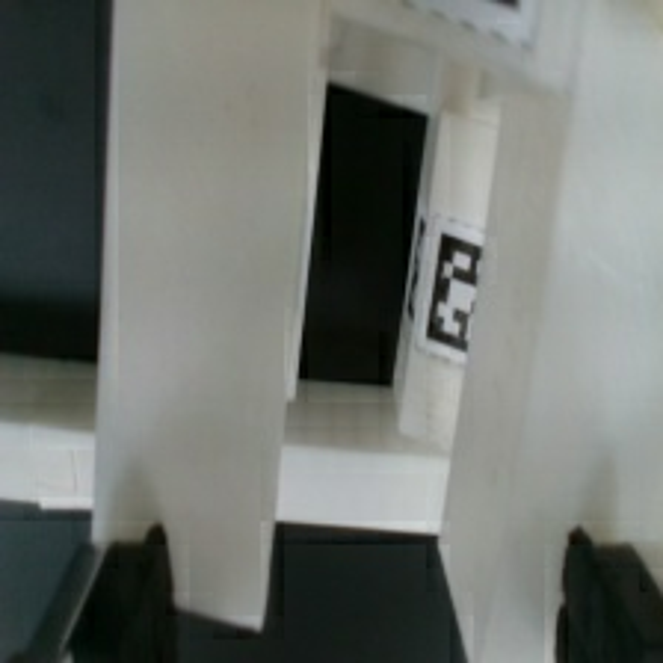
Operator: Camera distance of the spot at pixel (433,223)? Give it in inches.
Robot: 6.7 in
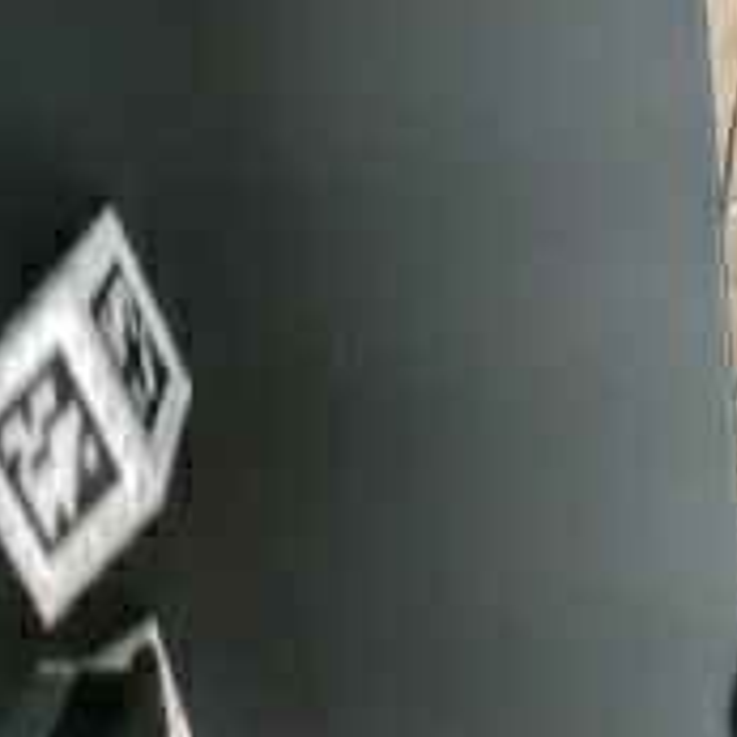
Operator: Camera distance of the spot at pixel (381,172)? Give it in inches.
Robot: 6.3 in
